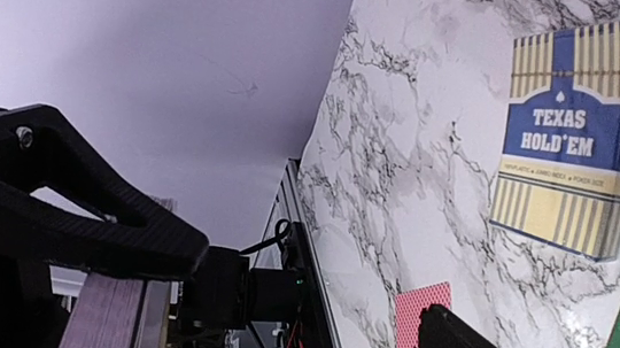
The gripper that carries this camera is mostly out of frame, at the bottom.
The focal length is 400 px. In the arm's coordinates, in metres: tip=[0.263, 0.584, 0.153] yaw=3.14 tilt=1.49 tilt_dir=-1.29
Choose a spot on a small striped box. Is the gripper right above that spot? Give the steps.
Small striped box: pixel (566, 172)
Going straight down, the gripper lands at: (261, 336)
Gap right in the image ≈ 0.038 m
Gap up in the image ≈ 0.046 m
Image right, in the arm's axes = (cos(yaw), sin(yaw)) = (cos(3.14), sin(3.14)) = (-1.000, 0.002)
Image up, in the arm's axes = (-sin(yaw), cos(yaw)) = (-0.002, -1.000)
Move = gap right × image right + gap up × image up = 0.038 × (-1.000, 0.002) + 0.046 × (-0.002, -1.000) = (-0.038, -0.046) m
Goal = tip + move = (0.263, 0.584) + (-0.038, -0.046) = (0.225, 0.538) m
Length of the move = √((-0.038)² + (-0.046)²) = 0.060 m
Lined up (within 0.02 m)? 0.060 ≥ 0.02, so no
